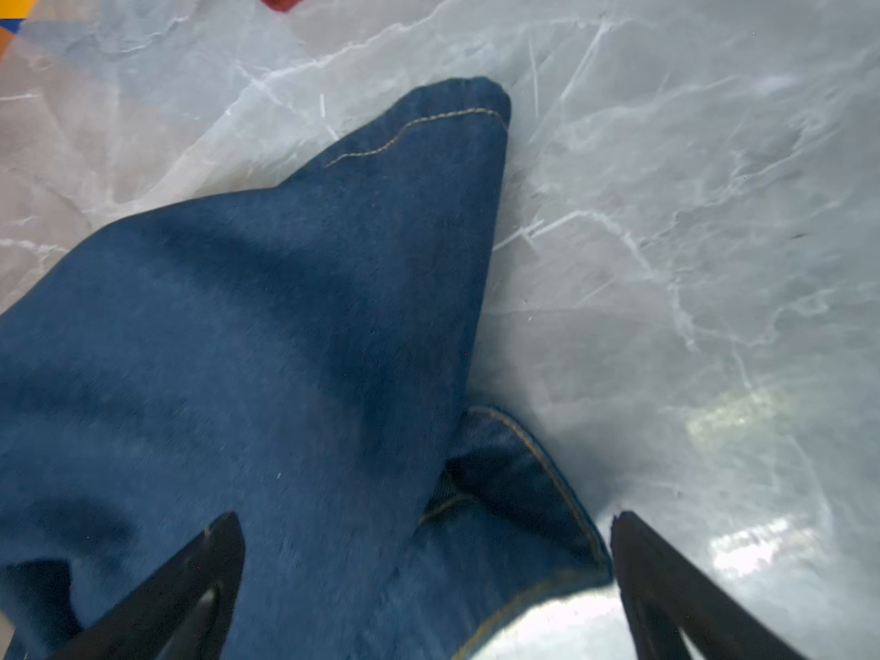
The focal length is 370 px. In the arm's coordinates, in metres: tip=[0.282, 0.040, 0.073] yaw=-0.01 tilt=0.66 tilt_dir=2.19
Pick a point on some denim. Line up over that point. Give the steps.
Denim: at (231, 361)
Spot straight below the gripper: (480, 465)
Offset right in the picture ~ -0.087 m
Offset up in the picture ~ 0.038 m
Picture right, in the arm's axes = (cos(yaw), sin(yaw)) = (cos(-0.01), sin(-0.01)) = (1.000, -0.010)
Picture up, in the arm's axes = (-sin(yaw), cos(yaw)) = (0.010, 1.000)
Move = offset right * picture right + offset up * picture up = -0.087 * (1.000, -0.010) + 0.038 * (0.010, 1.000) = (-0.087, 0.039) m
New position = tip + move = (0.282, 0.040) + (-0.087, 0.039) = (0.195, 0.079) m
Distance to move = sqrt((-0.087)**2 + 0.039**2) = 0.095 m
Already lined up (within 0.02 m)? 0.095 >= 0.02, so no
